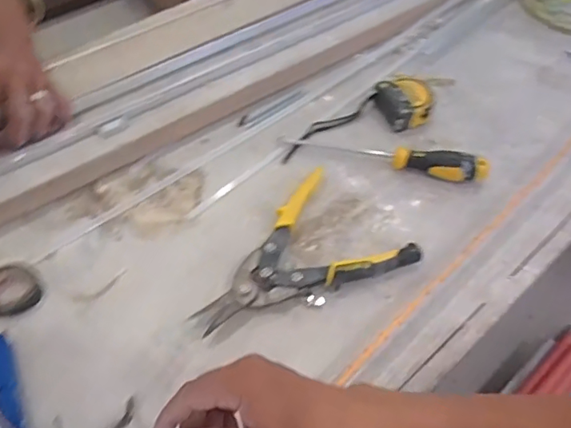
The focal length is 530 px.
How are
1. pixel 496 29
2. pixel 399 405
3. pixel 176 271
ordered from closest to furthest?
1. pixel 399 405
2. pixel 176 271
3. pixel 496 29

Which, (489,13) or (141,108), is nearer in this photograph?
(141,108)

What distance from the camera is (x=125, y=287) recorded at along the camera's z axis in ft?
1.694

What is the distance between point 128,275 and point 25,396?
0.452 ft

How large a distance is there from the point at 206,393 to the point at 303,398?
67mm

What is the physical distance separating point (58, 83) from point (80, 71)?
31 mm

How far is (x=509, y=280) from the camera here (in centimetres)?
56.6

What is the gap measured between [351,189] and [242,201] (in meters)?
0.129

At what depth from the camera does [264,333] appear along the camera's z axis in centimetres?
50.1

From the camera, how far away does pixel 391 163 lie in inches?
25.23

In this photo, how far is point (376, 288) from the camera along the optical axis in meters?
0.550

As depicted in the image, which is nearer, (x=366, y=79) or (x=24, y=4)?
(x=24, y=4)

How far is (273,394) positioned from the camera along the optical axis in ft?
1.177

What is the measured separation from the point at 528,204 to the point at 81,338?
493 mm

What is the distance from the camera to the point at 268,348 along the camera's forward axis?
49.4 cm

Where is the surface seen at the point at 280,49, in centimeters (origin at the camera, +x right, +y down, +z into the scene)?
(-0.8, -22.3, 70.6)

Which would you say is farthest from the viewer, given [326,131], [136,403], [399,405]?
[326,131]

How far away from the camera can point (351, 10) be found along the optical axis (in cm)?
76.6

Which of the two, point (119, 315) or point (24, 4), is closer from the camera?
point (119, 315)

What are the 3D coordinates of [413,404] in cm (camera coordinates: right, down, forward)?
(9.0, 13.5, 38.2)

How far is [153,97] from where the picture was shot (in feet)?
2.007

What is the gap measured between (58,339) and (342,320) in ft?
0.877

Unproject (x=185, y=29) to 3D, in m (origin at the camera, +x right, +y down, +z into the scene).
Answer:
(-0.137, -0.255, 0.714)
